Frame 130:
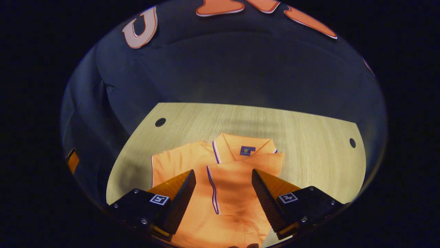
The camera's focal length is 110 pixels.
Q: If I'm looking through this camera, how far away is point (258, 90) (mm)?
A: Seen from the camera, point (258, 90) lies at a depth of 338mm.
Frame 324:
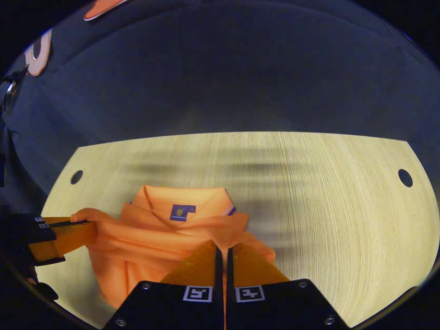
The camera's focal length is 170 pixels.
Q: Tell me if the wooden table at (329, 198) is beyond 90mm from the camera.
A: yes
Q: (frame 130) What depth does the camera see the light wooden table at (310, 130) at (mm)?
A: Along the camera's viewing axis, the light wooden table at (310, 130) is 302mm out.
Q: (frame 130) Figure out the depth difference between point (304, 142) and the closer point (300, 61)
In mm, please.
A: Depth-wise, point (304, 142) exceeds point (300, 61) by 99mm.
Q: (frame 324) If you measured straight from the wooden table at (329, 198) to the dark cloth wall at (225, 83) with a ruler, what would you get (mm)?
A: The distance from the wooden table at (329, 198) to the dark cloth wall at (225, 83) is 273mm.
